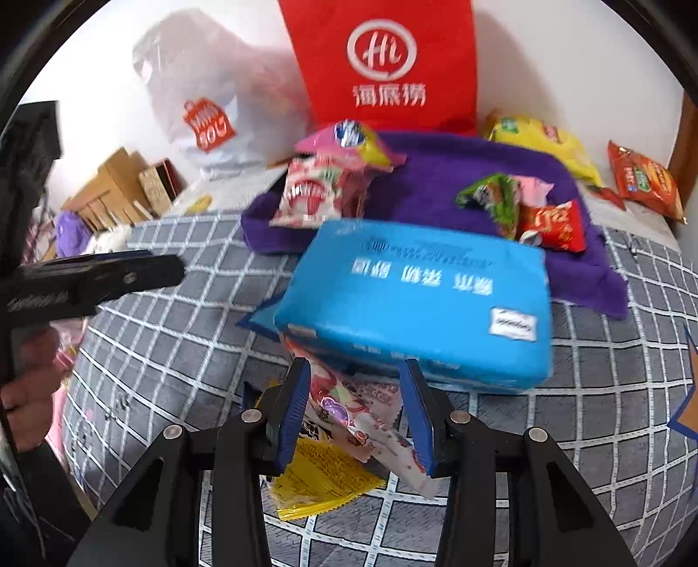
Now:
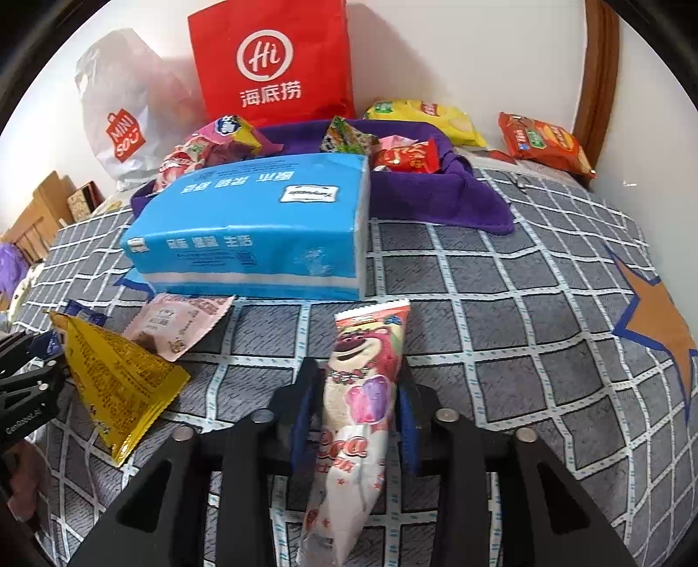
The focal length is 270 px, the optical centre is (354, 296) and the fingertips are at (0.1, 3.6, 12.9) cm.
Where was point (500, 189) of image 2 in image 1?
[619, 258]
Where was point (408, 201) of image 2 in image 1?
[557, 284]
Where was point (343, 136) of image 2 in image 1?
[504, 196]
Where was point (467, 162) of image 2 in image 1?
[604, 240]
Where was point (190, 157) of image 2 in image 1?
[324, 185]
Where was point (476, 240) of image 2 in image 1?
[599, 327]
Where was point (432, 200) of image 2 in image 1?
[576, 285]
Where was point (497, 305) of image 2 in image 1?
[604, 399]
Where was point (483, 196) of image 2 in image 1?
[614, 288]
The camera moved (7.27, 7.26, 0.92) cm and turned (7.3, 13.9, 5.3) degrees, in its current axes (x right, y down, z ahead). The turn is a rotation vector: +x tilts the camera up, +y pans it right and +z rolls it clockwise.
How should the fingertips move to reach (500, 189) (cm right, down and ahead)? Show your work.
In image 1: (619, 258)
Lens distortion: large, but it has little effect on this depth
Corrected for the turn = (619, 258) rotated by (-7.3, -13.9, -5.3) degrees = (509, 279)
Parallax in y = 279 − 189 = 90 px
Pixels from centre = 279 − 296 = -17 px
Depth = (focal length × move down − pixels from centre × move ahead) ÷ parallax = (270 × 7.26 − (-17) × 0.92) ÷ 90 = (1960.2 − (-15.64)) ÷ 90 = 1975.84 ÷ 90 = 22.0 cm
Right of the camera ≈ 14.2 cm
Down from the camera ≈ -10.5 cm
From the fingertips = (right, down, depth) − fingertips = (14.2, -10.5, 22.0) − (0.1, 3.6, 12.9) = (14.1, -14.1, 9.1) cm
Between the fingers? no
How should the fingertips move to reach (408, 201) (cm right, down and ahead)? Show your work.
In image 1: (557, 284)
Lens distortion: large, but it has little effect on this depth
Corrected for the turn = (557, 284) rotated by (-7.3, -13.9, -5.3) degrees = (469, 304)
Parallax in y = 304 − 201 = 103 px
Pixels from centre = 304 − 296 = 8 px
Depth = (focal length × move down − pixels from centre × move ahead) ÷ parallax = (270 × 7.26 − 8 × 0.92) ÷ 103 = (1960.2 − 7.36) ÷ 103 = 1952.84 ÷ 103 = 19.0 cm
Right of the camera ≈ 4.0 cm
Down from the camera ≈ -7.1 cm
From the fingertips = (right, down, depth) − fingertips = (4.0, -7.1, 19.0) − (0.1, 3.6, 12.9) = (3.9, -10.7, 6.1) cm
Between the fingers? no
